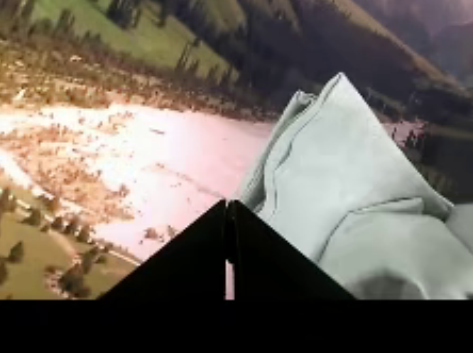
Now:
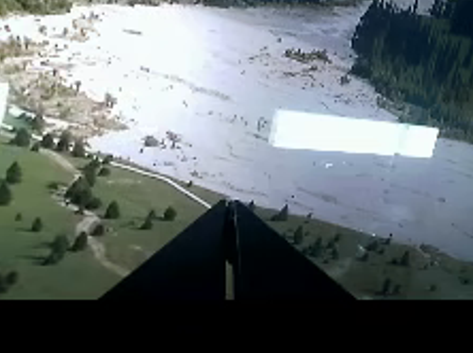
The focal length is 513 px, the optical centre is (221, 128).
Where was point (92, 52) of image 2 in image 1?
[119, 144]
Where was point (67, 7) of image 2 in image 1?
[106, 104]
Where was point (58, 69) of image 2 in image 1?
[85, 157]
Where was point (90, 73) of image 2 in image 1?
[112, 163]
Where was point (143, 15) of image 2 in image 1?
[169, 119]
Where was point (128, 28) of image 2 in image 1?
[154, 128]
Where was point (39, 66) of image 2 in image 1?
[69, 153]
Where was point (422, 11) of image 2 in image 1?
[399, 142]
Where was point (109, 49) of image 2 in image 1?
[134, 144]
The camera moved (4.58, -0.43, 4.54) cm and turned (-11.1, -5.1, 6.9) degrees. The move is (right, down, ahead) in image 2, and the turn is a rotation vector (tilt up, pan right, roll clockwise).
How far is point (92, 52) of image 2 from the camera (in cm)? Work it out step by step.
Same point in image 1: (119, 144)
Lens distortion: small
With the camera's turn undone = (119, 144) rotated by (11.1, 5.1, -6.9) degrees = (162, 54)
Parallax in x = 162 − 92 = 70 px
Pixels from centre = 162 − 221 = -59 px
Depth = (focal length × move right − pixels from centre × move ahead) / parallax = (513 × 4.58 − (-59) × 4.54) / 70 = (2349.54 − (-267.86)) / 70 = 2617.4 / 70 = 37.4 cm
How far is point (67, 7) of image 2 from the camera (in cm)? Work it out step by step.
Same point in image 1: (106, 104)
Lens distortion: small
With the camera's turn undone = (106, 104) rotated by (11.1, 5.1, -6.9) degrees = (143, 15)
Parallax in x = 143 − 67 = 76 px
Pixels from centre = 143 − 221 = -78 px
Depth = (focal length × move right − pixels from centre × move ahead) / parallax = (513 × 4.58 − (-78) × 4.54) / 76 = (2349.54 − (-354.12)) / 76 = 2703.66 / 76 = 35.6 cm
